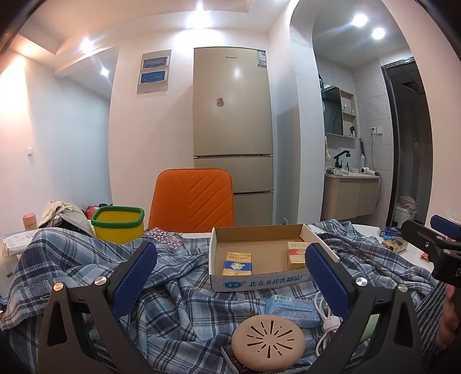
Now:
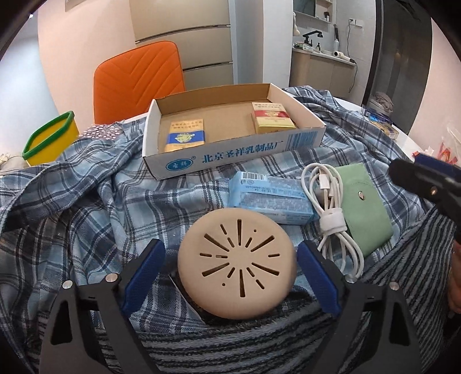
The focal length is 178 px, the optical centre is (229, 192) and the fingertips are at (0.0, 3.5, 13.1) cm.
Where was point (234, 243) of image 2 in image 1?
[267, 332]
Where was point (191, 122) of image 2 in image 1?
[242, 254]
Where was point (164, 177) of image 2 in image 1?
[220, 291]
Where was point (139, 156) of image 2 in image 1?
[198, 270]
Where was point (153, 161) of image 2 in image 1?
[215, 279]
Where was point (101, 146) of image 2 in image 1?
[167, 252]
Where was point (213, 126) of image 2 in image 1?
[257, 258]
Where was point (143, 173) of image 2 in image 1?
[201, 284]
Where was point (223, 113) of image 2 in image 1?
[265, 248]
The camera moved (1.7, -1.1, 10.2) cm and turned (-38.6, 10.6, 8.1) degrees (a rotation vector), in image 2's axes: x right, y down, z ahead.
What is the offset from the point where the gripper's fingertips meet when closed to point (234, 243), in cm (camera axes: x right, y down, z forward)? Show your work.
Same point in image 1: (267, 332)
Lens distortion: too large to triangulate
Depth ≈ 11.4 cm
Right of the camera = (x − centre x) × depth / focal length = (234 − 229) × 11.4 / 178 = 0.3 cm
Down from the camera = (y − centre y) × depth / focal length = (243 − 192) × 11.4 / 178 = 3.3 cm
From the fingertips = (right, down, depth) − fingertips = (0.3, 3.3, 11.4) − (0.0, 3.5, 13.1) = (0.3, -0.2, -1.7) cm
Would closing now pinch that exact spot? yes
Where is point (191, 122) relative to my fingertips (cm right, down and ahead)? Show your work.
Same point in image 1: (242, 254)
Lens distortion: too large to triangulate
Depth ≈ 24.5 cm
Right of the camera ≈ -5.6 cm
Down from the camera ≈ -10.4 cm
From the fingertips = (right, down, depth) − fingertips = (-5.6, -10.4, 24.5) − (0.0, 3.5, 13.1) = (-5.6, -13.9, 11.4) cm
Would closing now pinch that exact spot? no
